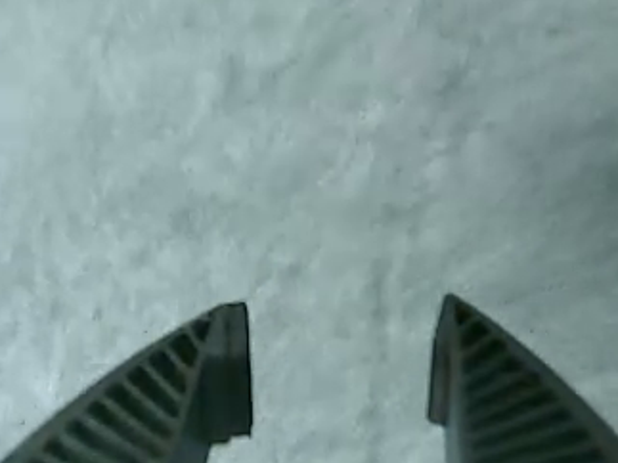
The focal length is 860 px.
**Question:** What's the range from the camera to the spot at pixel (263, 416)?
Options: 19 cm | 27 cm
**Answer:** 27 cm

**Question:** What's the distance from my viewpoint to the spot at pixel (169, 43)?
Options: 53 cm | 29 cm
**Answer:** 29 cm

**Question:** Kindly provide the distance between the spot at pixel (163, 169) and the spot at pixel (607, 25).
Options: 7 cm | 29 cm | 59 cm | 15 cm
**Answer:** 15 cm

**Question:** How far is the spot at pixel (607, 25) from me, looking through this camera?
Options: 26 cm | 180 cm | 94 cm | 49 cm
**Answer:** 26 cm

